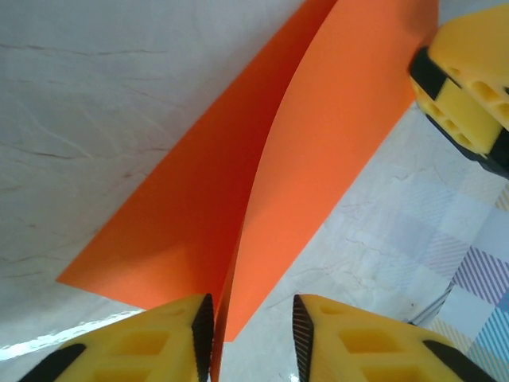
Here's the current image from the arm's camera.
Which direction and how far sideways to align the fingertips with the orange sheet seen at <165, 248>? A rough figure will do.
Left 3 centimeters.

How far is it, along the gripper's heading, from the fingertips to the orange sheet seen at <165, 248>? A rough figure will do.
About 2 centimeters.

